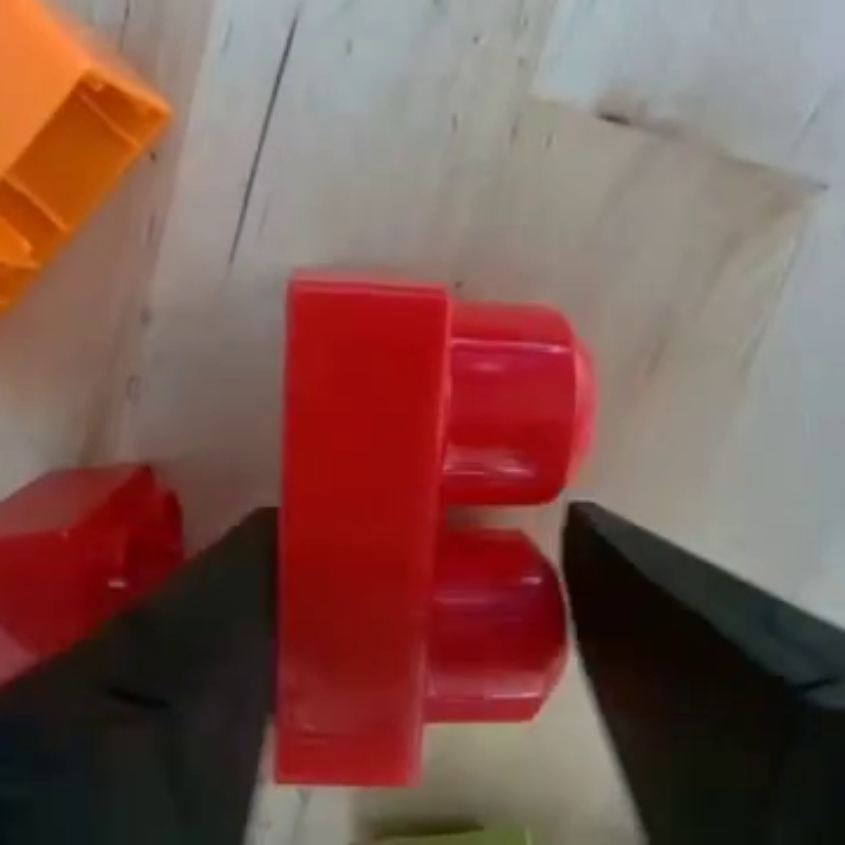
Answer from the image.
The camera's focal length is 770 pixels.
Operator: If a caption for this image read 'the flat underside is on the right, the stud is on the left', would the caption contain an error?
Robot: yes
Operator: For an arm entering from the left edge of the camera's view, which of the flat underside or the stud is first in line?
Robot: the flat underside
Operator: To check whether a tray fits between them, you run a ruler from the smaller red block near <55, 576> toward the red two-stud block near <360, 564>. Which way in the picture does it point, left or right?
Robot: right
Operator: A hand reaching in from which edge of the photo is less likely to knock the smaller red block near <55, 576>, left or right?
Robot: right
